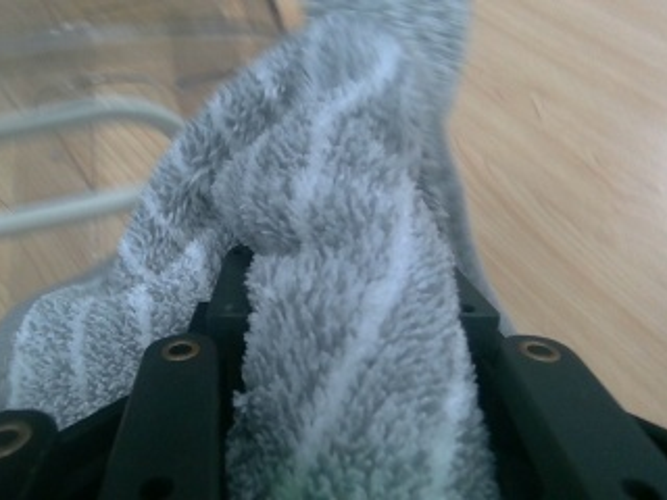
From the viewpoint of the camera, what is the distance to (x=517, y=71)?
30.3 cm

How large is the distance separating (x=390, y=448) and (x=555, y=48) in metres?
0.330

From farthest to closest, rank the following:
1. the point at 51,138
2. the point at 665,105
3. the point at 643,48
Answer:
the point at 643,48 > the point at 665,105 > the point at 51,138

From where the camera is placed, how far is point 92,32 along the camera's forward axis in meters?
0.307

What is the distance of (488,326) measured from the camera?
0.079m

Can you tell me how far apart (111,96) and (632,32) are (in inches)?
13.81

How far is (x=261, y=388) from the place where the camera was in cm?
7.1

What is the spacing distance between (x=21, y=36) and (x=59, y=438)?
356mm

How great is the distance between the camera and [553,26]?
0.325 meters

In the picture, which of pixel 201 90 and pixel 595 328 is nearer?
pixel 595 328

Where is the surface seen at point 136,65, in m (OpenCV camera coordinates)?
(-0.133, -0.125, 0.293)

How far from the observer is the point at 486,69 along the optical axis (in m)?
0.302

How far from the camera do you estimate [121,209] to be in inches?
9.42

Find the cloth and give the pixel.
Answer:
(340, 259)

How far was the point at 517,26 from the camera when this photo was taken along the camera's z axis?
1.063ft

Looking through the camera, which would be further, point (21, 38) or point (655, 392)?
point (21, 38)

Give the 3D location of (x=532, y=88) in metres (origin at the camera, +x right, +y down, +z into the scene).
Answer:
(0.124, -0.101, 0.296)

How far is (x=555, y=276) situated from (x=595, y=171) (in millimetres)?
75
